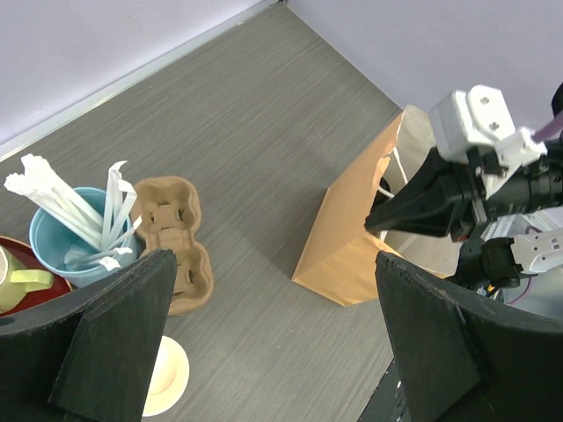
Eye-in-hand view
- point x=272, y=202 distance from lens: 65.8 cm
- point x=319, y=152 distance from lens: 73.5 cm
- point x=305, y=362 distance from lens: 56.7 cm
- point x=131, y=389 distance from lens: 10.4 cm
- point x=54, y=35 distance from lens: 51.0 cm
